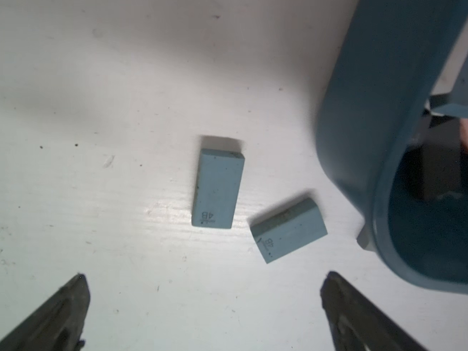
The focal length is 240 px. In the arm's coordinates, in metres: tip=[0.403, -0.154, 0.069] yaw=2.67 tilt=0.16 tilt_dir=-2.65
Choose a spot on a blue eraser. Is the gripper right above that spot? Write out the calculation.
Blue eraser: pixel (217, 191)
Spot straight below the gripper: (200, 212)
Error right in the picture: about 0.010 m
Error up in the picture: about 0.012 m
Picture right, in the arm's axes = (cos(yaw), sin(yaw)) = (cos(2.67), sin(2.67)) = (-0.891, 0.454)
Picture up, in the arm's axes = (-sin(yaw), cos(yaw)) = (-0.454, -0.891)
Move = error right * picture right + error up * picture up = 0.010 * (-0.891, 0.454) + 0.012 * (-0.454, -0.891) = (-0.014, -0.006) m
Target = tip + move = (0.403, -0.154) + (-0.014, -0.006) = (0.389, -0.160) m
Length of the move = sqrt((-0.014)^2 + (-0.006)^2) = 0.015 m
Lined up (within 0.02 m)? 0.015 < 0.02, so yes
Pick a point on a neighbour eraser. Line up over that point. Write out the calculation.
Neighbour eraser: pixel (288, 229)
Spot straight below the gripper: (200, 212)
Error right in the picture: about 0.055 m
Error up in the picture: about -0.016 m
Picture right, in the arm's axes = (cos(yaw), sin(yaw)) = (cos(2.67), sin(2.67)) = (-0.891, 0.454)
Picture up, in the arm's axes = (-sin(yaw), cos(yaw)) = (-0.454, -0.891)
Move = error right * picture right + error up * picture up = 0.055 * (-0.891, 0.454) + (-0.016) * (-0.454, -0.891) = (-0.042, 0.039) m
Target = tip + move = (0.403, -0.154) + (-0.042, 0.039) = (0.361, -0.115) m
Length of the move = sqrt((-0.042)^2 + 0.039^2) = 0.057 m
Lined up to begin with (within 0.02 m)? 0.057 >= 0.02, so no
